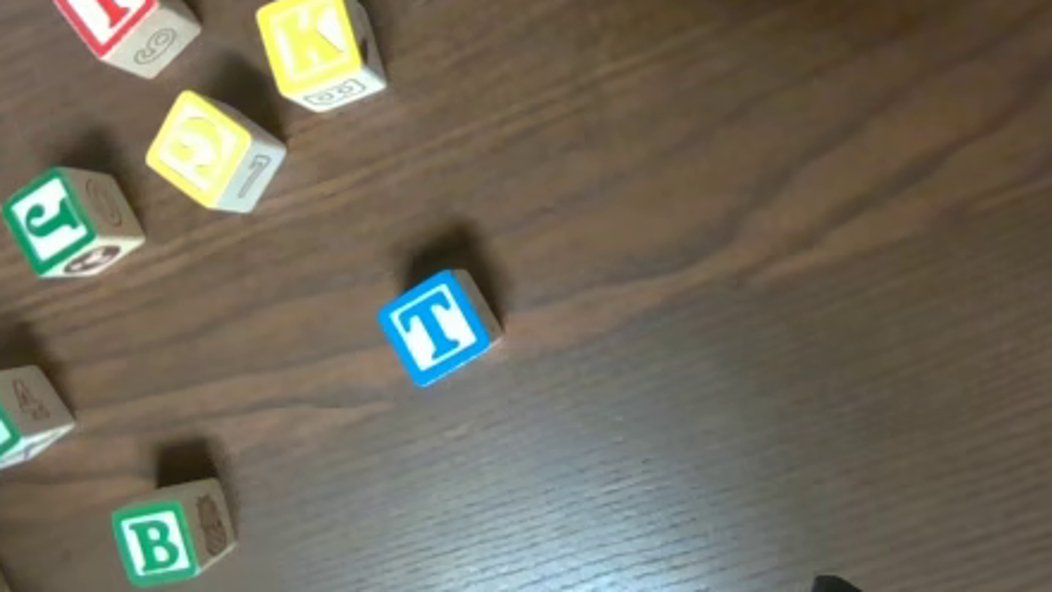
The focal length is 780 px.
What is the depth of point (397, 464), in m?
0.302
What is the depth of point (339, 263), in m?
0.294
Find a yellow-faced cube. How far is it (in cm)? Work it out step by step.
Location: (213, 153)
Endpoints: (189, 193), (241, 115)
Apparent size = √((241 − 189)² + (193 − 115)²) = 94 px
Real size ≈ 3.2 cm
Depth = focal length × real size / apparent size = 780 × 3.2 / 94 = 26.6 cm
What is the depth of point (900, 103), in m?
0.258
